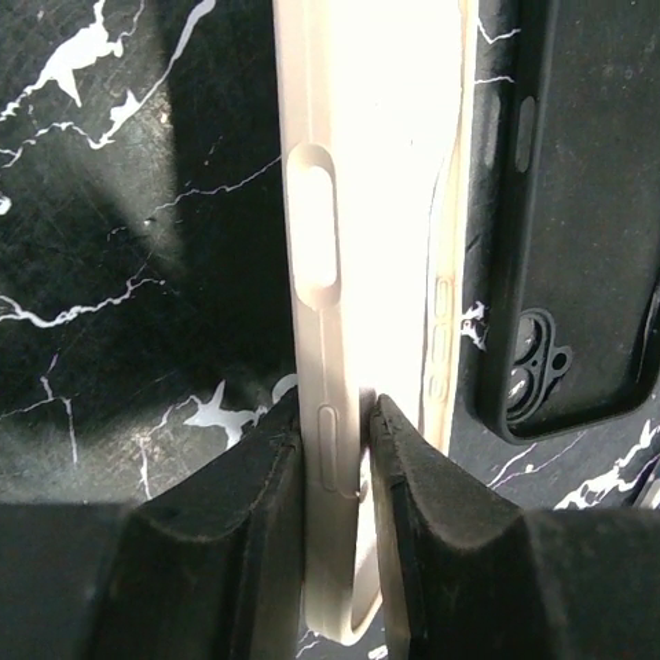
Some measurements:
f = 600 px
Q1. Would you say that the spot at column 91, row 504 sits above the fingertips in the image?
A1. no

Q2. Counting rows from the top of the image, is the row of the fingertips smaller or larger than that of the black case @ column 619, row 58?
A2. larger

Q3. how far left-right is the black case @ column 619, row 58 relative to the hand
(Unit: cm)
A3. 8.0 to the right

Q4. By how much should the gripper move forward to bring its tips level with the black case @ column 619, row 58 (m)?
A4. 0.088

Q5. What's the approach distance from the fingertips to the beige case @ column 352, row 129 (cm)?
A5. 1.0

